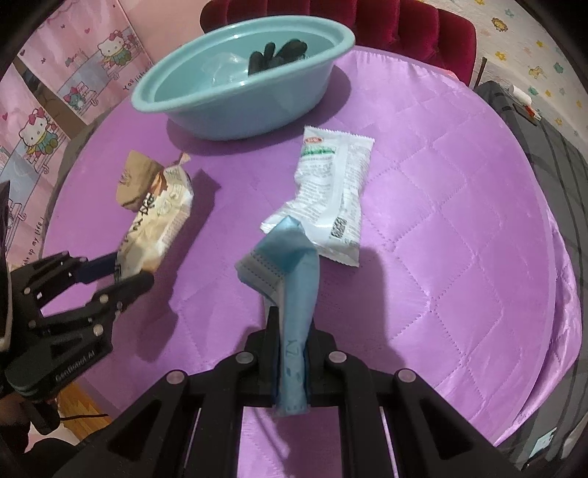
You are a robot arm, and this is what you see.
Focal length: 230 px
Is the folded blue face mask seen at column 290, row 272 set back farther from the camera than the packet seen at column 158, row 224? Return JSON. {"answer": false}
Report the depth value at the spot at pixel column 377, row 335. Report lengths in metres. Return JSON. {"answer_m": 0.149}
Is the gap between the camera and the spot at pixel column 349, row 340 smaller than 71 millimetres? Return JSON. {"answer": false}
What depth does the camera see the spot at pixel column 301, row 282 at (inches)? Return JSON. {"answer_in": 4.0}
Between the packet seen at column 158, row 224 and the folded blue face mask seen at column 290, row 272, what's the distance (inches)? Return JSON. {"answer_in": 4.8}
